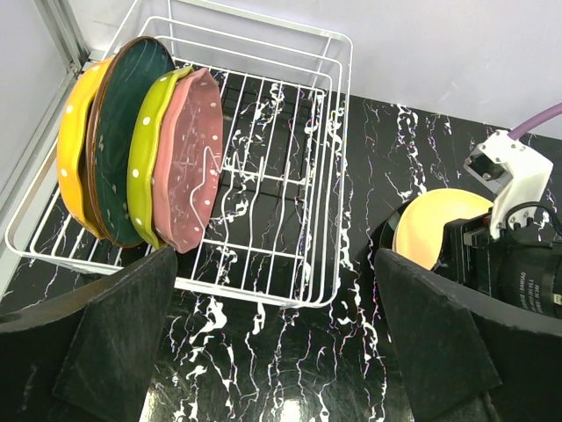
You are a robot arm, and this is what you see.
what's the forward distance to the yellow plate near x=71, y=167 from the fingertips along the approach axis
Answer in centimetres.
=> 12.7
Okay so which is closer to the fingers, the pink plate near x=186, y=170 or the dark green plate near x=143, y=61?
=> pink plate
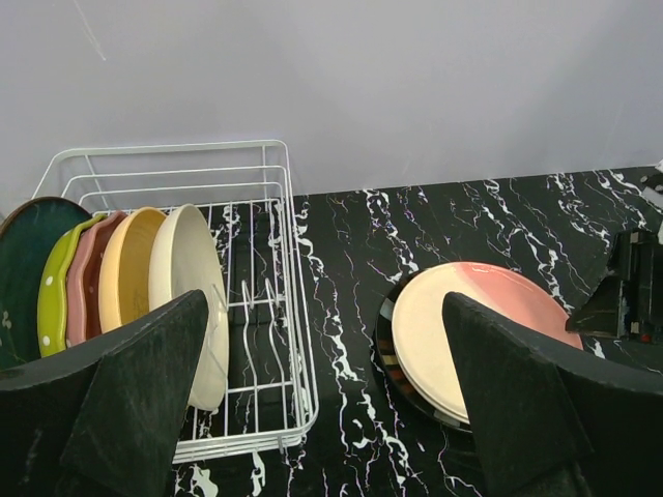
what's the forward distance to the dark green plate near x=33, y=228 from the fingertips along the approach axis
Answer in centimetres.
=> 14.9
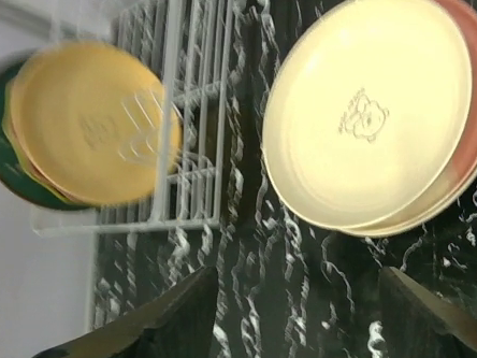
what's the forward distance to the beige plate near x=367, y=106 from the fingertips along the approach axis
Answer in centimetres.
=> 22.7
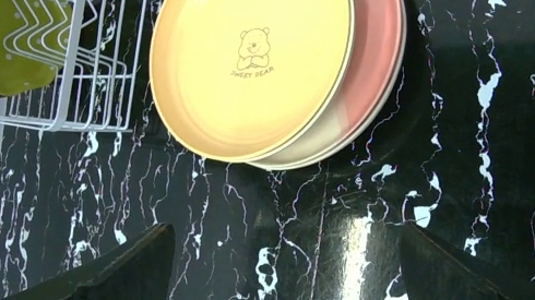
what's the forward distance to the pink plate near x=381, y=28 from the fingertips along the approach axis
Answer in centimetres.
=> 21.2
